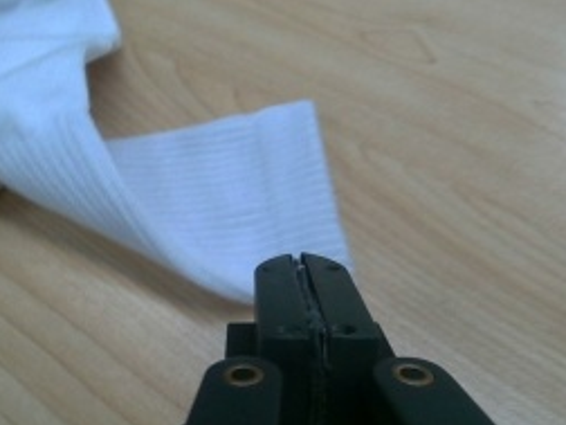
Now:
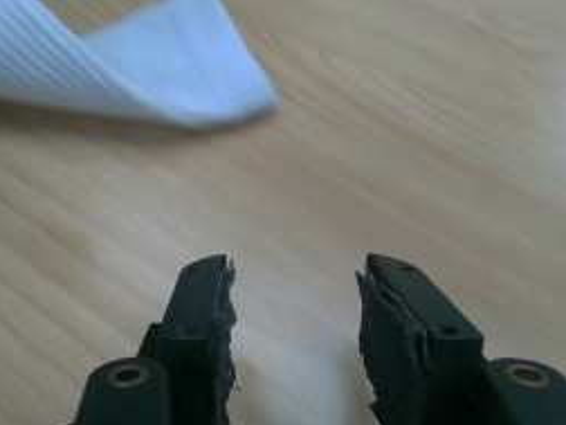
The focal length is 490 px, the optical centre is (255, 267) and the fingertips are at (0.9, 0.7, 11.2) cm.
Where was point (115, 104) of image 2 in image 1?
[140, 246]
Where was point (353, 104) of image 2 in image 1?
[401, 214]
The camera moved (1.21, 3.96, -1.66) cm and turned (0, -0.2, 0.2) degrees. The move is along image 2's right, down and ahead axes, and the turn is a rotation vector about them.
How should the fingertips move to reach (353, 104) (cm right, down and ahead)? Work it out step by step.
In image 1: (401, 214)
Lens distortion: small
Without the rotation = (401, 214) rotated by (0, 0.2, -0.2) degrees = (403, 213)
Shift in y = 213 - 104 = 109 px
Pixels from centre = 213 - 267 = -54 px
Depth = (focal length * move down - pixels from centre * move ahead) / shift = (490 * 3.96 - (-54) * (-1.66)) / 109 = (1940.4 - 89.64) / 109 = 1850.76 / 109 = 17.0 cm
Right of the camera = (x - centre x) * depth / focal length = (353 - 255) * 17.0 / 490 = 3.4 cm
Down from the camera = (y - centre y) * depth / focal length = (104 - 267) * 17.0 / 490 = -5.7 cm
From the fingertips = (right, down, depth) - fingertips = (3.4, -5.7, 17.0) - (0.9, 0.7, 11.2) = (2.5, -6.4, 5.8) cm
Between the fingers? no
